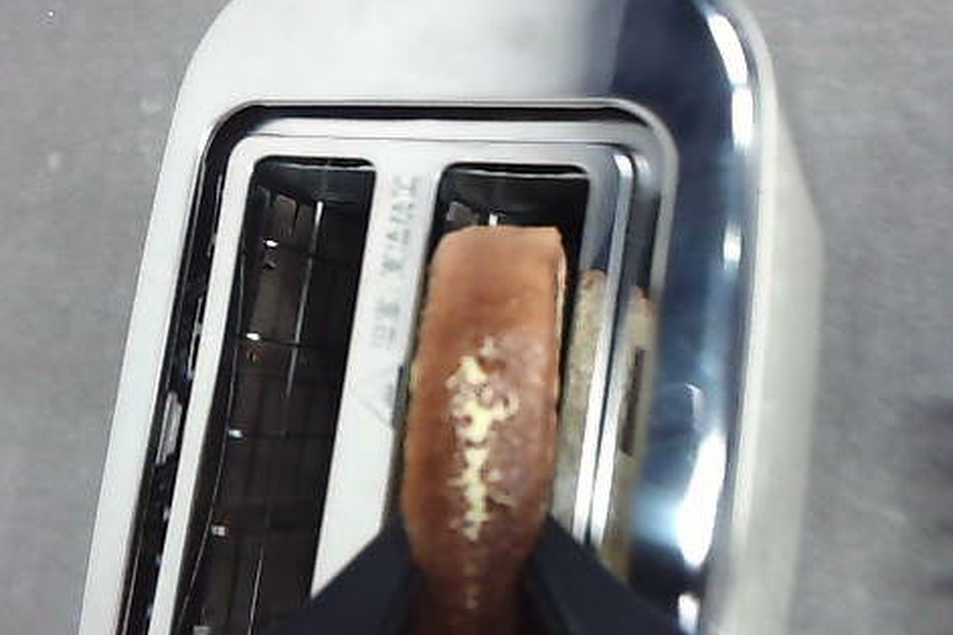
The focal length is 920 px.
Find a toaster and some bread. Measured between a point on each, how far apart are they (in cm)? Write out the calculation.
Toaster: at (391, 92), depth ~ 21.6 cm
Bread: at (486, 365), depth ~ 10.3 cm
Difference across the image ~ 6.4 cm
Depth difference = 21.6 - 10.3 = 11.3 cm
Distance = sqrt(difference across the image**2 + depth difference**2) = sqrt(6.4**2 + 11.3**2) = 13.0 cm
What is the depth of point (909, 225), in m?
0.333
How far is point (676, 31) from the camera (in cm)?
18.9
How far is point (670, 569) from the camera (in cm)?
17.7
